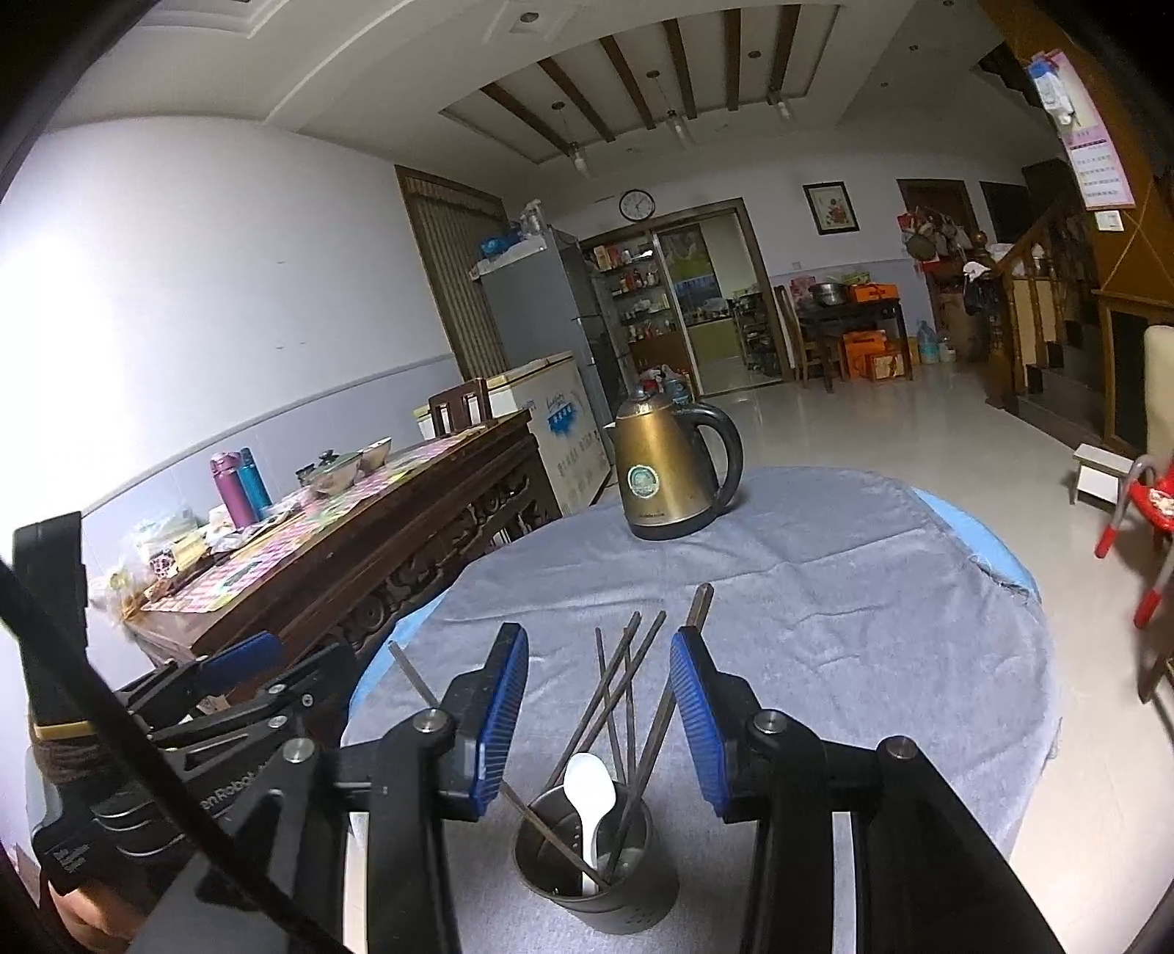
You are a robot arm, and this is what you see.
Input: Looking at the picture, what's the actual width of the brass-coloured electric kettle at x=670, y=492?
Output: Approximately 19.7 cm.
Input: how far away is the grey cloth at x=858, y=617 from the camera in this shot
Output: Approximately 40.3 cm.
Input: Compute the depth of the brass-coloured electric kettle at x=670, y=492 in camera coordinates.
Output: Approximately 67.3 cm.
